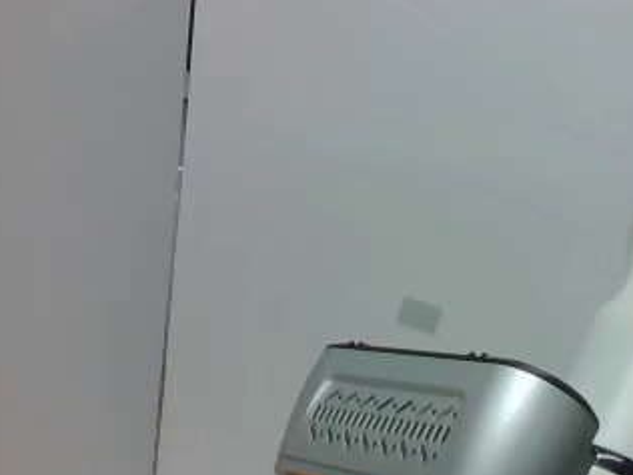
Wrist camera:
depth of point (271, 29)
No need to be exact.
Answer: 92 centimetres
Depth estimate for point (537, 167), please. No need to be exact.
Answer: 85 centimetres
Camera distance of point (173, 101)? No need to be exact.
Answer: 92 centimetres
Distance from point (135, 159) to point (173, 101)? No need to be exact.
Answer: 7 centimetres
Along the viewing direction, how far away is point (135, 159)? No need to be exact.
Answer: 88 centimetres
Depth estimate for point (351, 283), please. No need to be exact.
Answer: 88 centimetres
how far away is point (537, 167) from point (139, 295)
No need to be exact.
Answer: 30 centimetres
